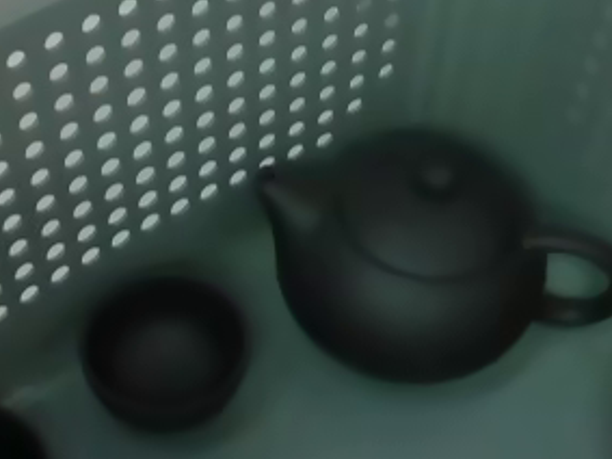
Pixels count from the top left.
* **camera distance pixel (526, 92) minus pixel (221, 33) (centimeters):** 5.2
* **Euclidean the teacup at (163, 349)–pixel (178, 267) (centimeters):** 2.8
* **depth to the teacup at (163, 349) (centimeters):** 37.4
* **pixel (530, 293) camera depth (centimeters):** 37.2
* **pixel (141, 438) depth (centimeters):** 36.9
* **pixel (178, 267) depth (centimeters):** 39.0
* **viewer distance to pixel (72, 293) (centimeters):** 36.8
